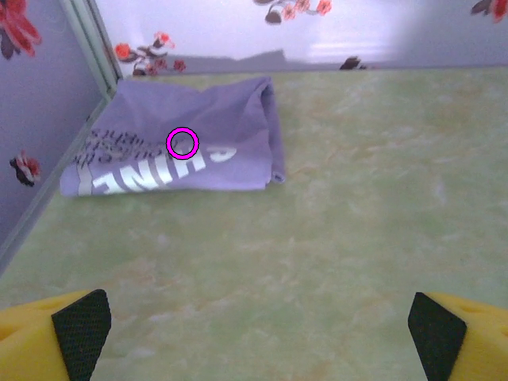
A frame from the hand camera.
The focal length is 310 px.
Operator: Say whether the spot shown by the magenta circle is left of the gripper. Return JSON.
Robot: {"value": true}
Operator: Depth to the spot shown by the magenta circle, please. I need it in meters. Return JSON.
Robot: {"value_m": 0.325}
